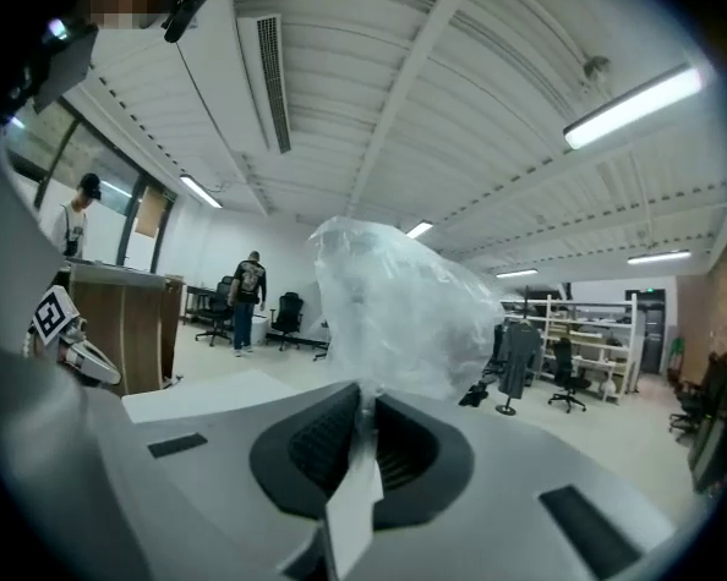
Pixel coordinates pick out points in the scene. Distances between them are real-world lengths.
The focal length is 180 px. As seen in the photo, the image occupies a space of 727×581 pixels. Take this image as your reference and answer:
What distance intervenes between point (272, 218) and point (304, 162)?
83.94 inches

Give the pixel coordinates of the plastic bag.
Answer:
[395, 306]

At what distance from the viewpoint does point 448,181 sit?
2.02m

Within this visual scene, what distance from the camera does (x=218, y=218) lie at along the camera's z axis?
355.9 cm

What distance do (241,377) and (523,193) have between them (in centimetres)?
296.0

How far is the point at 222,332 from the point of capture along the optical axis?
122.94 inches

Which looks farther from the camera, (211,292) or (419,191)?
(211,292)

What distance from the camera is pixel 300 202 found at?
3.29 m

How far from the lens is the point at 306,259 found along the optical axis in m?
3.94

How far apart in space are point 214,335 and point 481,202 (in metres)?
4.88

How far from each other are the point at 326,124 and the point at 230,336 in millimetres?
3862

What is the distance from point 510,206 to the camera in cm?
202.9

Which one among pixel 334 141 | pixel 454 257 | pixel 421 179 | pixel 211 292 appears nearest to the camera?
pixel 334 141

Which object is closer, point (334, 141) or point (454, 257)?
point (334, 141)

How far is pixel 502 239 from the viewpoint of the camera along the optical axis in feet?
9.85

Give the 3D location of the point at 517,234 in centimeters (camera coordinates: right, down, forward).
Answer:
(276.1, -102.7, 266.1)

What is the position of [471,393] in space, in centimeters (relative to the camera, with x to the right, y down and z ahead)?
(99.1, 94.4, 140.8)

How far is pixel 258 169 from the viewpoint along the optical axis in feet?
7.63
